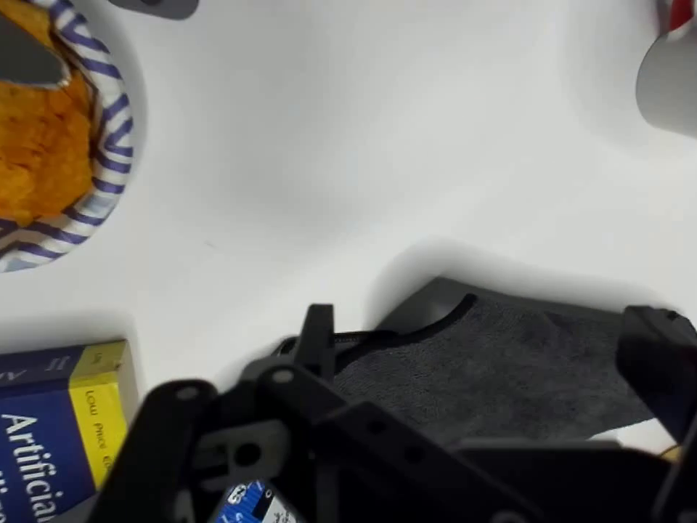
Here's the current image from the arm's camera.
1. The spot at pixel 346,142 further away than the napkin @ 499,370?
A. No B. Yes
A.
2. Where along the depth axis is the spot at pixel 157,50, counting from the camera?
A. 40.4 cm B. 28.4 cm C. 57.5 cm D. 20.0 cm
B.
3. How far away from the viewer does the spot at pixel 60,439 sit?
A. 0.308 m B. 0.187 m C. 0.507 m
A.
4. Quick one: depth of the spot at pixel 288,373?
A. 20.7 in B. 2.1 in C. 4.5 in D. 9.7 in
C.
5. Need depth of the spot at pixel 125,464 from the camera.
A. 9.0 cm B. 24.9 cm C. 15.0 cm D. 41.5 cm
A.
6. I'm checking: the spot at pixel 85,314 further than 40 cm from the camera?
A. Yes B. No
B.
